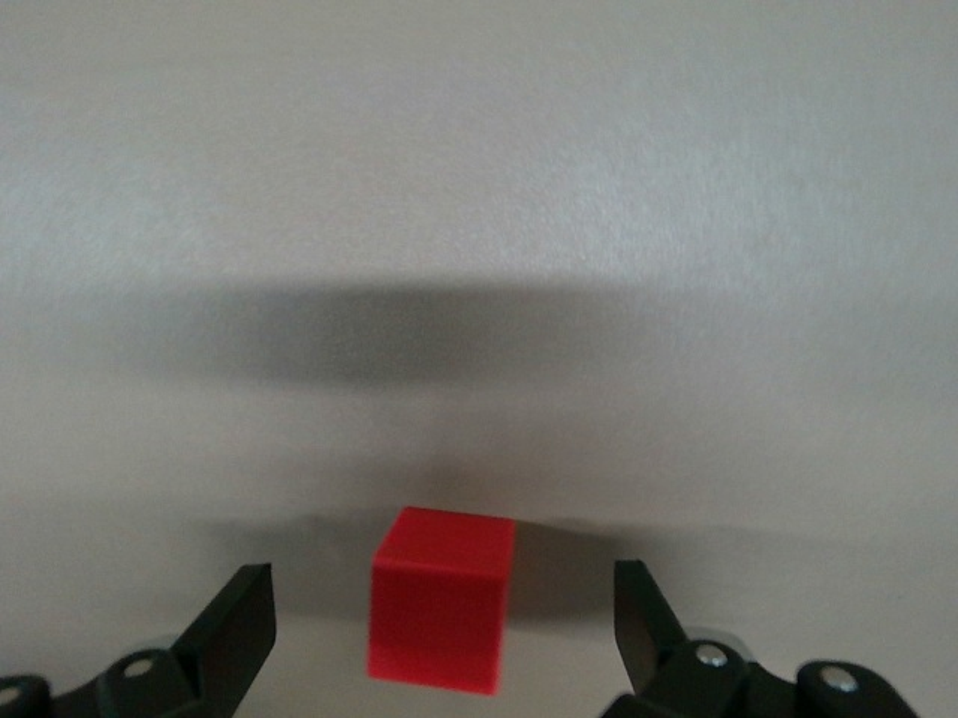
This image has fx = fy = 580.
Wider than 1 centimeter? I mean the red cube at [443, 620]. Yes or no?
Yes.
